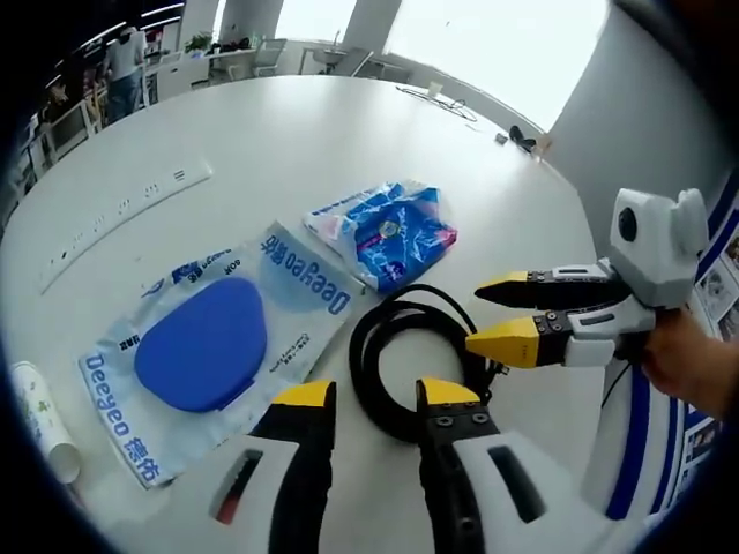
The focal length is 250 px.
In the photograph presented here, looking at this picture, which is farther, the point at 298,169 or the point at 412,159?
the point at 412,159

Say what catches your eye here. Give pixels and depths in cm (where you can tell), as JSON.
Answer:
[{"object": "blue mask packet", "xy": [214, 341], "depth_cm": 12.4}, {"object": "blue tissue pack", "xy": [387, 232], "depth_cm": 21.2}, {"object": "coiled black cable", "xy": [412, 360]}, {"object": "white table", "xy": [278, 140], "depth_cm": 30.4}]

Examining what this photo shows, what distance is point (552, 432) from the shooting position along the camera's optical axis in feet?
0.509

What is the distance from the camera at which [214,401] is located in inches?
4.08

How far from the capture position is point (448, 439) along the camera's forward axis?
0.216 ft

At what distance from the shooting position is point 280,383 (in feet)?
0.407

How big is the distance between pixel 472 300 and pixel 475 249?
0.078m

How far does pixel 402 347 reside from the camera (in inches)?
6.86

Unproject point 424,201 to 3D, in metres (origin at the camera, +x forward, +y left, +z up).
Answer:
(0.248, -0.052, 0.078)

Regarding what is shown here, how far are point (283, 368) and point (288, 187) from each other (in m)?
0.194

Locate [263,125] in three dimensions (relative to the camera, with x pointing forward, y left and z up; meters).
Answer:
(0.327, 0.192, 0.256)

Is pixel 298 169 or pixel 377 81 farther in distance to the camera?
pixel 377 81

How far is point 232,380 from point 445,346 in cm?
15.6

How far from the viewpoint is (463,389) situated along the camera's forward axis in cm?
9.8

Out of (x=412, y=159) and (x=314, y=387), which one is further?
(x=412, y=159)

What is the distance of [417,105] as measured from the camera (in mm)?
717

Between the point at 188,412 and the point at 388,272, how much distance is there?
17.6cm

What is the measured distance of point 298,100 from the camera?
0.442 meters
